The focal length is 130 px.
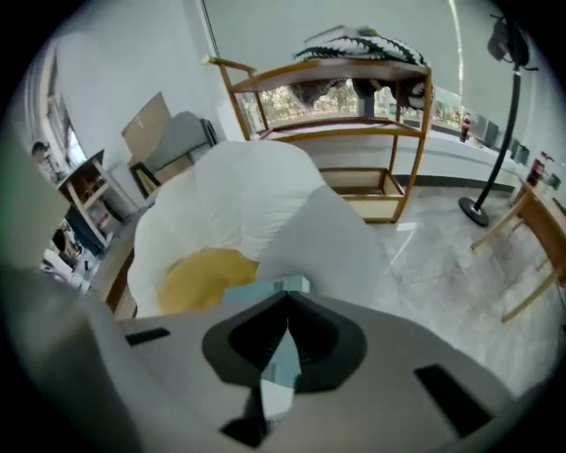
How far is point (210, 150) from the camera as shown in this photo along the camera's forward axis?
1.336 feet

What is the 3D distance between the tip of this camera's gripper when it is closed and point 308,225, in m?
0.188

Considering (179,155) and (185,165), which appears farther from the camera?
(185,165)

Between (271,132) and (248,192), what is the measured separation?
1.616 ft

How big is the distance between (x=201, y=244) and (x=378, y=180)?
101.5 centimetres

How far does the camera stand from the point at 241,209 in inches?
15.33

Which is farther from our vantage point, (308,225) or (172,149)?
(172,149)

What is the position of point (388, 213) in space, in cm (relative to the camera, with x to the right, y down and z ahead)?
(51.9, -7.2, 58.1)

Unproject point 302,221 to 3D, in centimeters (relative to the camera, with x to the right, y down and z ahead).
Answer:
(3.4, -1.3, 29.1)

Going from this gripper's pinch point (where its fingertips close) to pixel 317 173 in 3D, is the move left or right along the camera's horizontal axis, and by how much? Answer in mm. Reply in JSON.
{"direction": "right", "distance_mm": 81}

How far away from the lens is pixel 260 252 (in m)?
0.399

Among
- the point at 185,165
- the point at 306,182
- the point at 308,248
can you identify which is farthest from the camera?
the point at 185,165

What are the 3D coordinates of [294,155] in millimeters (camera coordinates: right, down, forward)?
(21, -186, 317)

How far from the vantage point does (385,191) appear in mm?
668

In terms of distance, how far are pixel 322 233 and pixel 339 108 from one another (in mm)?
1079

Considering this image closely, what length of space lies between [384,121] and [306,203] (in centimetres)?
68.0

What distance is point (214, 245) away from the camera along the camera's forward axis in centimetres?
50.6

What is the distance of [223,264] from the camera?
439 mm

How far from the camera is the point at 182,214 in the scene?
0.447 metres

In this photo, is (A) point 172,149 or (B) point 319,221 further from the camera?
(A) point 172,149

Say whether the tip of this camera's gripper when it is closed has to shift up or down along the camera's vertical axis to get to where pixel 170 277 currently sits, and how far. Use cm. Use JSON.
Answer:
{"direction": "down", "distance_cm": 14.4}

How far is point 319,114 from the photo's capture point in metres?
0.800

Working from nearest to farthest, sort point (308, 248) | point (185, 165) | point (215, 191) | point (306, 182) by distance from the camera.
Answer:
1. point (308, 248)
2. point (306, 182)
3. point (215, 191)
4. point (185, 165)

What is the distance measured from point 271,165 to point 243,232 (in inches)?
8.75

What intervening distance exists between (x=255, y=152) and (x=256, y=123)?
0.809 metres

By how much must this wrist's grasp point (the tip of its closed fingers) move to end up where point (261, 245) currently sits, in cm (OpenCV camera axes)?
(-6.8, 0.0, 28.0)

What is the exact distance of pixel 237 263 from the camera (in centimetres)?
43.8
